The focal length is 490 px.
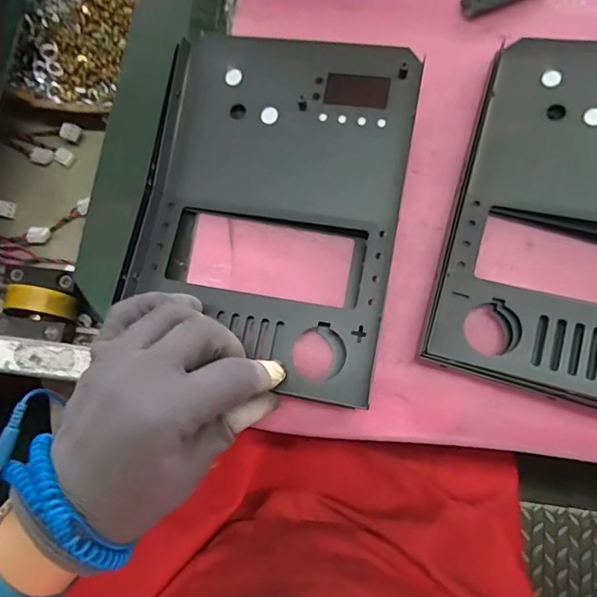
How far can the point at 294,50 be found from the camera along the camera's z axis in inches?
12.12

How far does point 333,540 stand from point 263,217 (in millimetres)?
281

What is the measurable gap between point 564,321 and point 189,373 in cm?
20.2

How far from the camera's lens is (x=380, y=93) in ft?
0.969

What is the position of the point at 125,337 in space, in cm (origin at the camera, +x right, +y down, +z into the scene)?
(-8.4, 1.9, 23.6)

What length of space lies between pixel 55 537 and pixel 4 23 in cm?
34.6

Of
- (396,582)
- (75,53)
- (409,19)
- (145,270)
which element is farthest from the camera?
(75,53)

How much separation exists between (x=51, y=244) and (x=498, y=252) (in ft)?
1.137

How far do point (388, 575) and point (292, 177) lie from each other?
0.305 metres

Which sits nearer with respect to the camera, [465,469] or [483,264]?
[483,264]

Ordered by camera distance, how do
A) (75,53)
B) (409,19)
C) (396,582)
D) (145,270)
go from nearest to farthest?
(145,270) < (409,19) < (396,582) < (75,53)

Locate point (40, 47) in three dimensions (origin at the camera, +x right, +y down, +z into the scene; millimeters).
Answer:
(-218, -212, 409)

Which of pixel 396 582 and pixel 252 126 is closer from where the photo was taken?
pixel 252 126

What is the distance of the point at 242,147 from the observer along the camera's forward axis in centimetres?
30.8

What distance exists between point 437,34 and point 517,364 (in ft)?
0.740

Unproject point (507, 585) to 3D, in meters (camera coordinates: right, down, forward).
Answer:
(0.182, 0.251, 0.424)

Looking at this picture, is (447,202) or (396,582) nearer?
(447,202)

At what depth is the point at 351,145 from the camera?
297mm

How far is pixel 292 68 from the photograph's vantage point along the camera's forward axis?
0.305 meters

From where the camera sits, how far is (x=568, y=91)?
0.977ft

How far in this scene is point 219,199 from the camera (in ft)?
1.022

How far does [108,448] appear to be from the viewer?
210 mm

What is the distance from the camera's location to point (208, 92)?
311 millimetres
